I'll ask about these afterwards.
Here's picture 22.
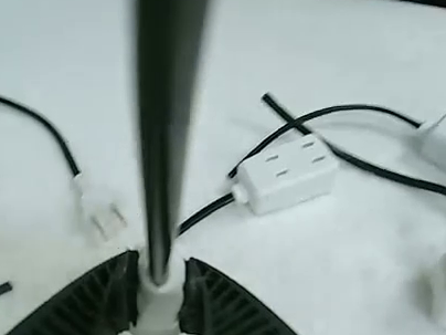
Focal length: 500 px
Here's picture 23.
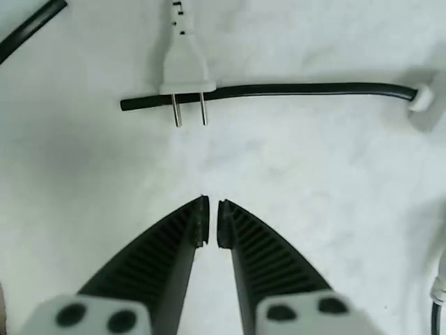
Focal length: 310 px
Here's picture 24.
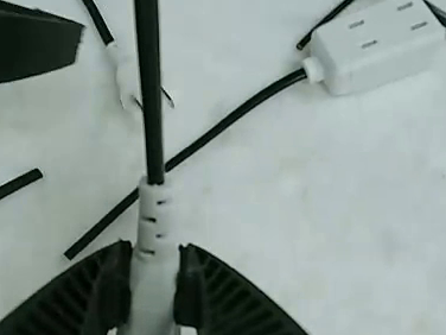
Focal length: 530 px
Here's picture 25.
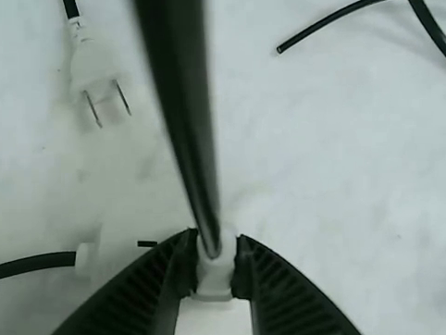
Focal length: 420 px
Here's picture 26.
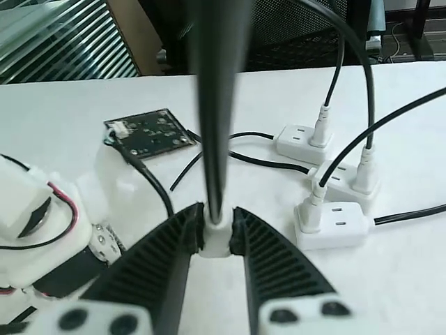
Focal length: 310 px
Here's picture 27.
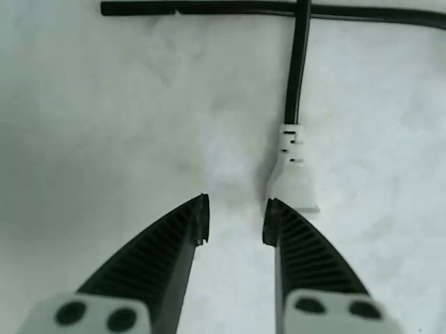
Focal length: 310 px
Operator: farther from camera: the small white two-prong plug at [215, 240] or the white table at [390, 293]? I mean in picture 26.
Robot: white table
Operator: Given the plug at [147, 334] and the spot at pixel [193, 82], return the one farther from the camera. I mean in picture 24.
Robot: spot at pixel [193, 82]
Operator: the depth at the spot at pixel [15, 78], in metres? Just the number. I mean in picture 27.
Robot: 0.122
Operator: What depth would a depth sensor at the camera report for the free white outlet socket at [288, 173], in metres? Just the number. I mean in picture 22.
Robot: 0.268
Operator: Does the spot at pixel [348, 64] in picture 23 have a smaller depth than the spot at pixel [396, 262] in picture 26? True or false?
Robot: true
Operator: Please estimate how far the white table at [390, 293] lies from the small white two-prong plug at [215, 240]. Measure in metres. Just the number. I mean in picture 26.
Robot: 0.150
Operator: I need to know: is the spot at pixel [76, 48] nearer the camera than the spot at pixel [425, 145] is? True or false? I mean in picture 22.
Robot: false
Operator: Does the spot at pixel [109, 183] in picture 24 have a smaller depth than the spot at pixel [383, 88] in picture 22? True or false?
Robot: true
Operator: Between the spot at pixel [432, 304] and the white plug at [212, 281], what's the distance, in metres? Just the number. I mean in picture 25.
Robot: 0.091
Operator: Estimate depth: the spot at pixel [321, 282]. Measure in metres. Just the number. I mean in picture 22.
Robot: 0.247
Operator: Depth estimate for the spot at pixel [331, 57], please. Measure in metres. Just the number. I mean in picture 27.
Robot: 0.124
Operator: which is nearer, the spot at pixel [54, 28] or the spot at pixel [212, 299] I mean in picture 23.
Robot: spot at pixel [54, 28]
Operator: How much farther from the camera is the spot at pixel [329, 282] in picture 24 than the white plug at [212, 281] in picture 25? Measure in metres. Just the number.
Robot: 0.083
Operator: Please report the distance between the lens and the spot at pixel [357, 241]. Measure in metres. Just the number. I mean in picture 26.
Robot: 0.232
